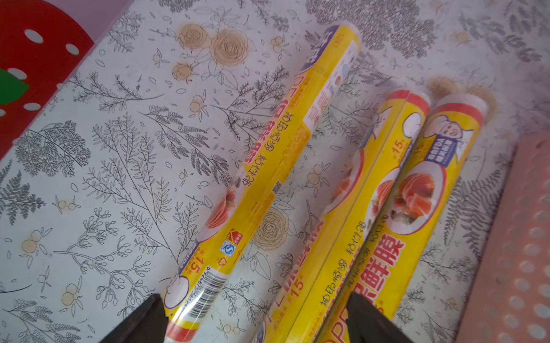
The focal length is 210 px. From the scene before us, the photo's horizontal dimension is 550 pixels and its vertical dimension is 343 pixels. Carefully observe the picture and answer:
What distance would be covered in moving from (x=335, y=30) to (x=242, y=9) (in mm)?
110

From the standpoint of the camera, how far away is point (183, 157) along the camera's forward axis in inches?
8.05

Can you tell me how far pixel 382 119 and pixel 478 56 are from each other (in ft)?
0.544

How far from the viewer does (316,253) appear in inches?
6.85

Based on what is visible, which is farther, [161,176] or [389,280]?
[161,176]

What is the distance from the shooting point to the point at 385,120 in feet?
0.667

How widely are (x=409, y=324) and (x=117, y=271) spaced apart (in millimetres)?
280

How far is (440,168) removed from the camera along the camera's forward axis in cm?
19.6

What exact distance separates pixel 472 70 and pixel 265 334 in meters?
0.341

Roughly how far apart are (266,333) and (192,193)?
131mm

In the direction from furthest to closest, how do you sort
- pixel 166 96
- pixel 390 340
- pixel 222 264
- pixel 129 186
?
pixel 166 96, pixel 129 186, pixel 222 264, pixel 390 340

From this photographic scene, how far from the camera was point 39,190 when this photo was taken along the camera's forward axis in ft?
0.599

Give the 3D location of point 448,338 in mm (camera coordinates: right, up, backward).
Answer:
(165, -150, -205)

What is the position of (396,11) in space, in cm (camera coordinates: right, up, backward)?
(14.0, 17.5, -26.4)

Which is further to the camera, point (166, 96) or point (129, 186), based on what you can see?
point (166, 96)

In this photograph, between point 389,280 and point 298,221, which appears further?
point 298,221

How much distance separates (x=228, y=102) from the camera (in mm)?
221

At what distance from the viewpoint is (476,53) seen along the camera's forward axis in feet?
0.872

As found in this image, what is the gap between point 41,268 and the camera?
0.564ft

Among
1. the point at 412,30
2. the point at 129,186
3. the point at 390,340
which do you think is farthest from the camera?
the point at 412,30

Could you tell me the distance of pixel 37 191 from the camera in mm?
182

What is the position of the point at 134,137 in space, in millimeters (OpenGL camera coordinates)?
(-142, 32, -202)

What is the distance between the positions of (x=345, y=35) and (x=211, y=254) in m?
0.217
